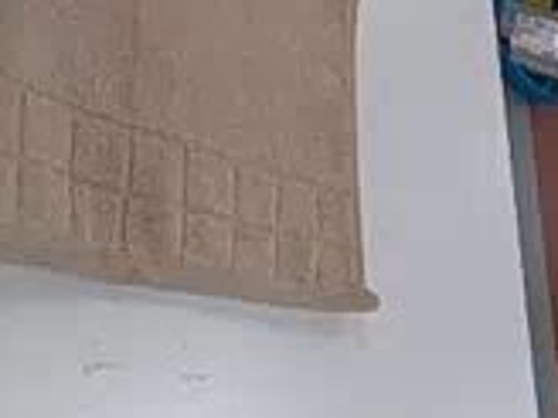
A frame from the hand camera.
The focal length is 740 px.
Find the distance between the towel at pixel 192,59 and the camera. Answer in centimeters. It's about 36.0cm away.
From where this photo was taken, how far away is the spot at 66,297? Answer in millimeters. About 296mm.
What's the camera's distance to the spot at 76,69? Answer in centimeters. It's roughly 31.3cm from the lens.
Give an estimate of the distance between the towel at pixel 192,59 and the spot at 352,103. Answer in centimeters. They're about 11.5cm apart.
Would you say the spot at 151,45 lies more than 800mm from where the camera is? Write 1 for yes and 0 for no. 0
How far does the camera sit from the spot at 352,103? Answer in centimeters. 43.7cm.
